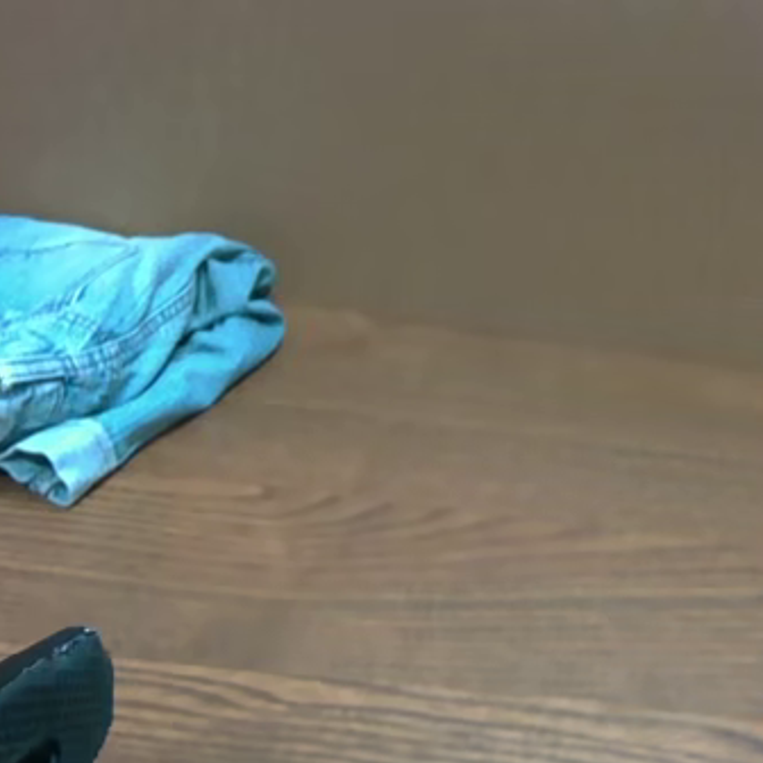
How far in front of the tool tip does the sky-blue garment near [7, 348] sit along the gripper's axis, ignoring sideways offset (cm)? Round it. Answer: 25 centimeters.
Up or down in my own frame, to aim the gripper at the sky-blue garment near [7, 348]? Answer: Down.
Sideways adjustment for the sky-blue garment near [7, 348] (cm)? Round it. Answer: Left by 21 centimeters.
